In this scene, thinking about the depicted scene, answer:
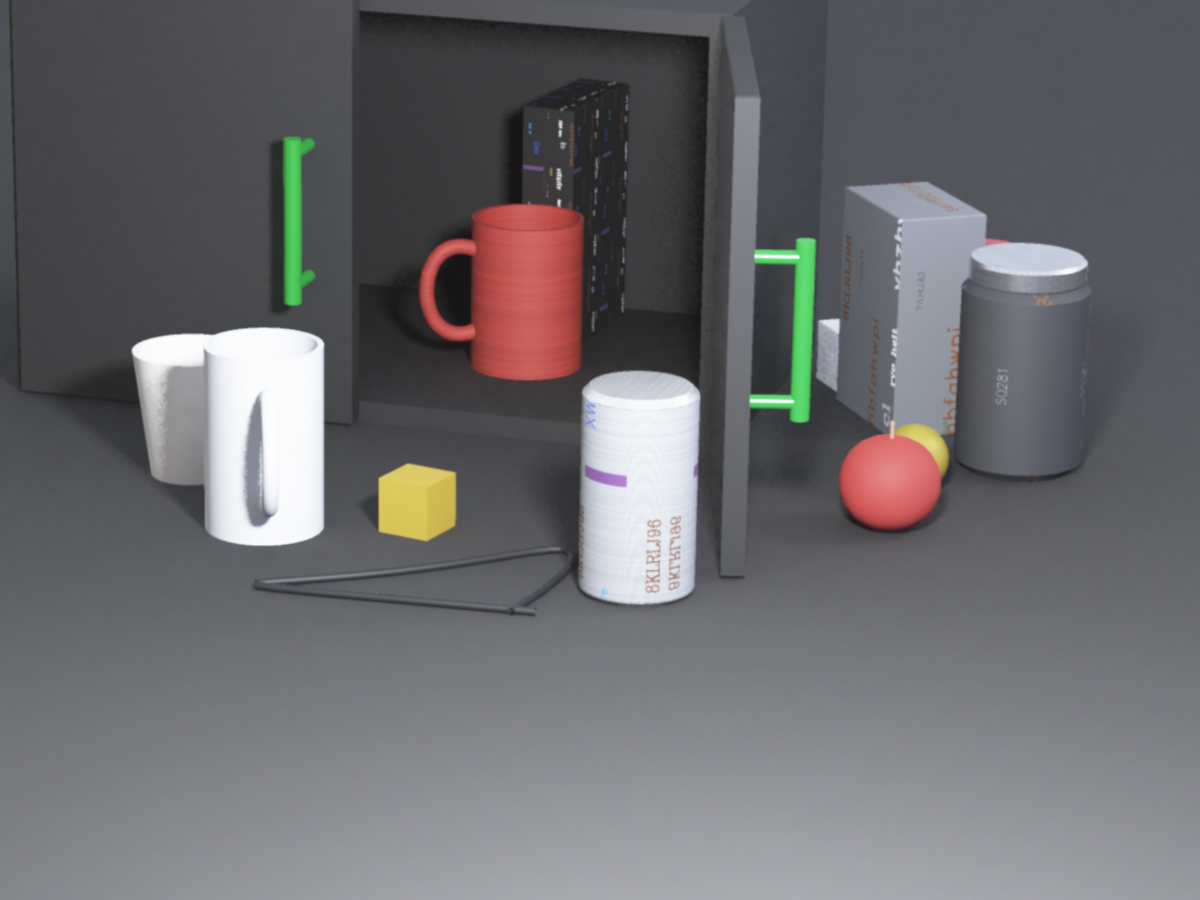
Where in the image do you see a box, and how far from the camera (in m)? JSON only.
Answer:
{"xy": [903, 302], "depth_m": 2.461}

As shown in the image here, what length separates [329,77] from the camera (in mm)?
2423

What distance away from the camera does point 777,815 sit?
6.215 feet

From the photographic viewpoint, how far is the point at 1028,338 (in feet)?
7.795

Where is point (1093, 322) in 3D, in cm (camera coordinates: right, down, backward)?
(35.4, -9.1, -276.9)

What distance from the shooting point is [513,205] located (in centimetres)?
258.8

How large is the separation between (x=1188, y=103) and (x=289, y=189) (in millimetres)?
1296

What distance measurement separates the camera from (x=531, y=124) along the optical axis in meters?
2.585

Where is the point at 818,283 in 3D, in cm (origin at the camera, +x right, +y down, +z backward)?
(16.1, -12.3, -285.6)

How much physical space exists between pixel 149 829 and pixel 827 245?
121.8 cm

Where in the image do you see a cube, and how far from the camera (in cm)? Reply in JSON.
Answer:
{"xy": [417, 502], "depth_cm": 227.5}

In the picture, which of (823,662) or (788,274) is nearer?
(823,662)

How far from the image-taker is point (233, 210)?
8.094 feet

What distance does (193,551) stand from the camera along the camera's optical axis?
2.252 meters

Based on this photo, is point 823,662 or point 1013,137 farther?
point 1013,137

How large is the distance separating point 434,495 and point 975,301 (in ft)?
1.204

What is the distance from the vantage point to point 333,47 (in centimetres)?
241.7

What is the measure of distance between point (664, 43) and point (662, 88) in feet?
0.104
